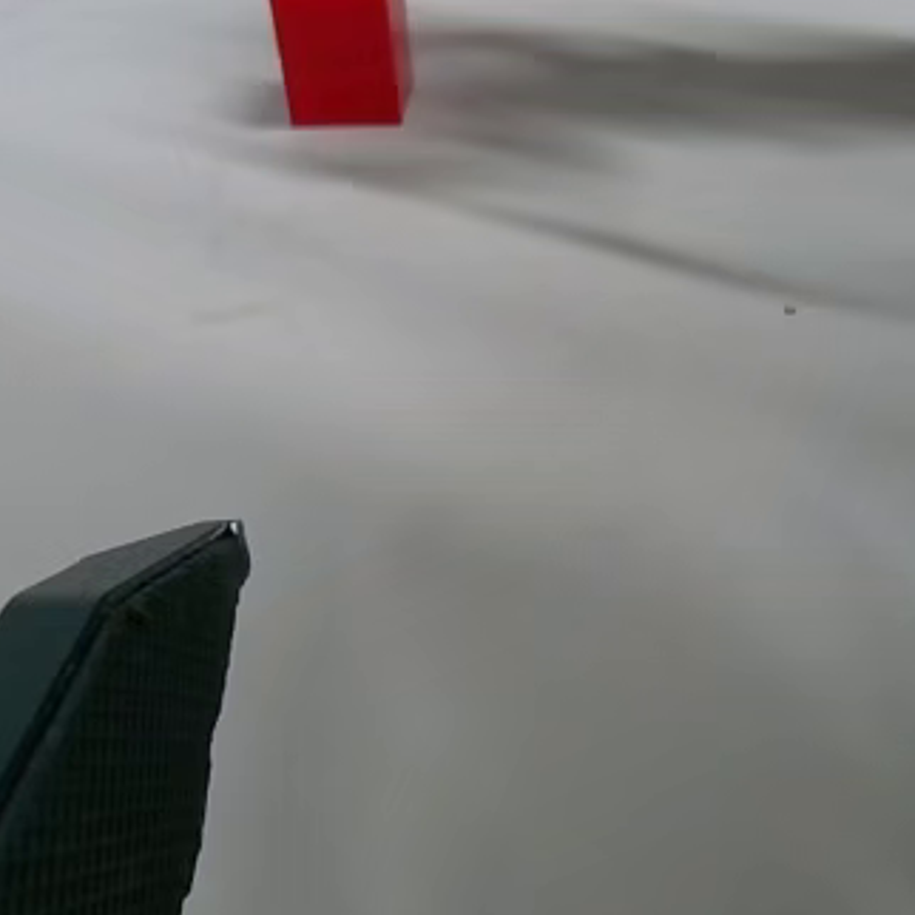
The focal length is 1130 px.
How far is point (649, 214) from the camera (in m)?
0.261
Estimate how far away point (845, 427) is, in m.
0.204
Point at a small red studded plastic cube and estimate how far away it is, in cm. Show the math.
Pixel: (336, 4)
Edges: (277, 39), (404, 27)
Size in the image = sqrt((404 - 277)^2 + (39 - 27)^2) = 128 px
Physical size ≈ 3.2 cm
Distance = focal length * physical size / size in the image = 1130 * 3.2 / 128 = 28.2 cm
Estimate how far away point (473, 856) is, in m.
0.141
